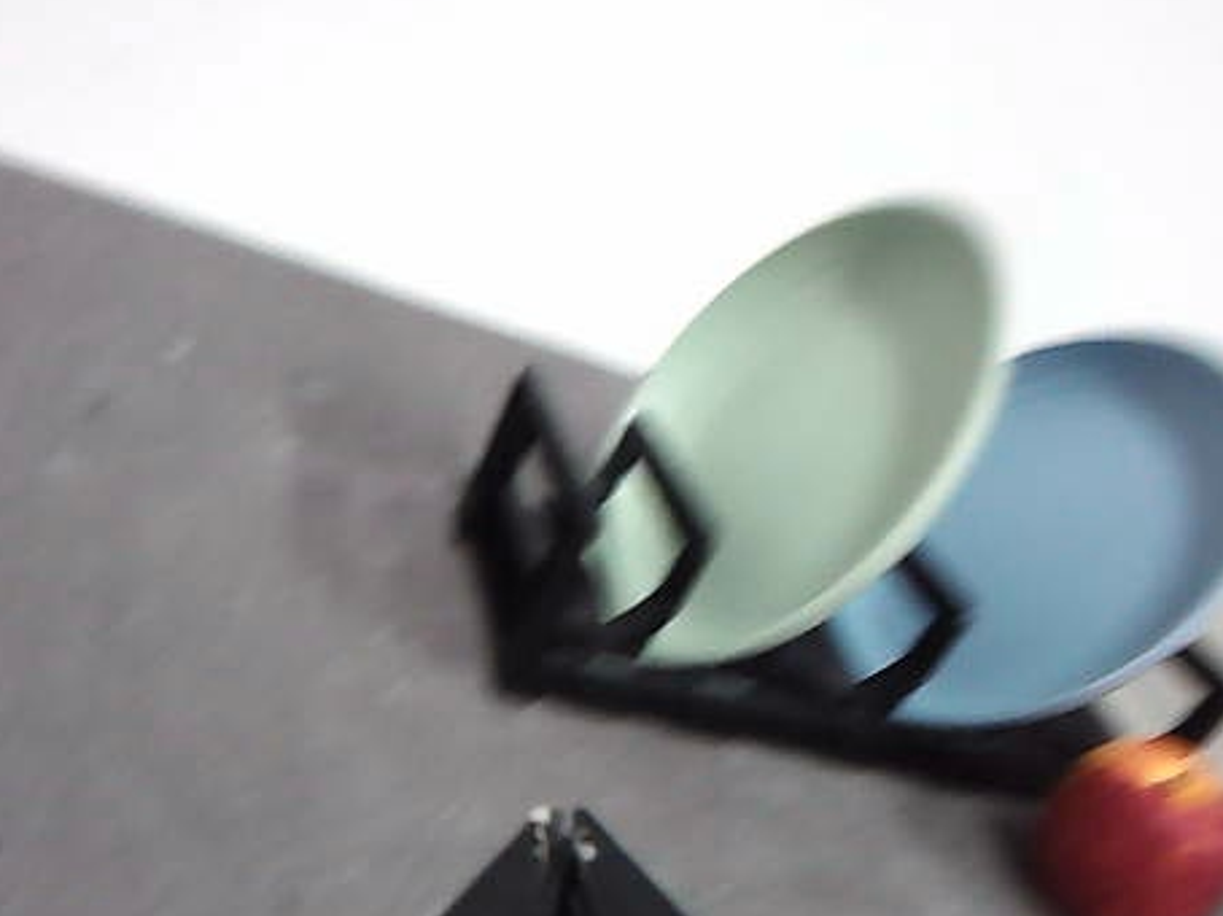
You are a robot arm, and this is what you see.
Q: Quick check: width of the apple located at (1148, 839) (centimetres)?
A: about 7.3 cm
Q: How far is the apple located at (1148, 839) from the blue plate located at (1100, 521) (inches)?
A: about 5.7 in
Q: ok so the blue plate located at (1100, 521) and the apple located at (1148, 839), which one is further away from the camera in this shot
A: the blue plate
